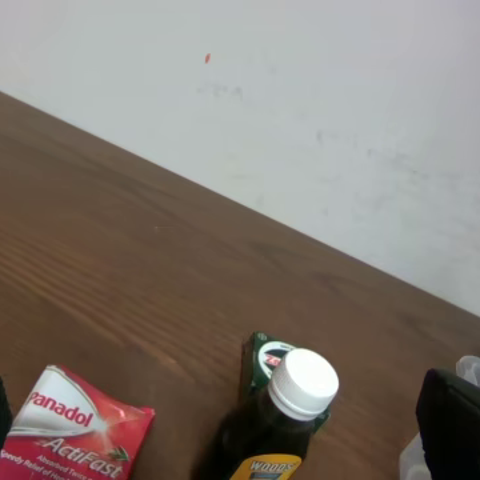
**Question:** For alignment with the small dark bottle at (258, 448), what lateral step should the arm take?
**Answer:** Maybe 28 mm to the right.

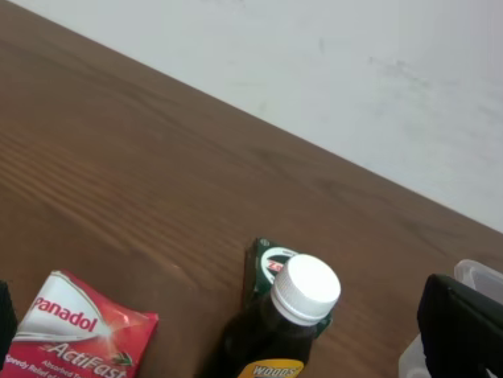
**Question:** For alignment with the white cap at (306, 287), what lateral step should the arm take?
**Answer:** Maybe 48 mm to the right.

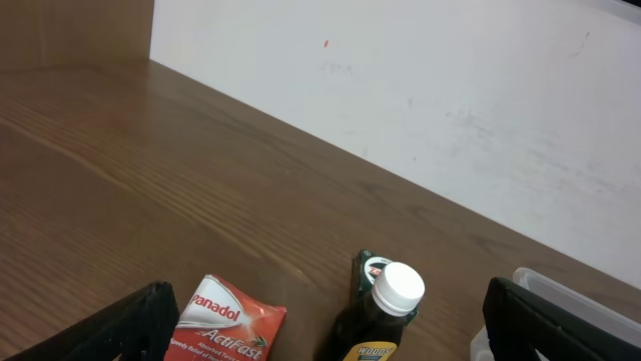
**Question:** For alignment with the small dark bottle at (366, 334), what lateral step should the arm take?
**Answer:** Maybe 29 mm to the right.

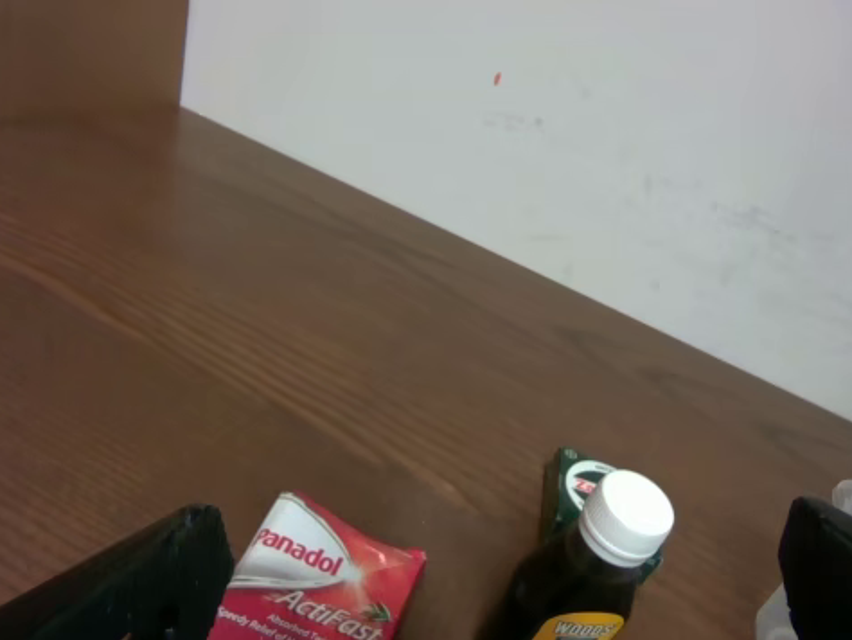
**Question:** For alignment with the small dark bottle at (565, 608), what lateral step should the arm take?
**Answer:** Maybe 28 mm to the right.

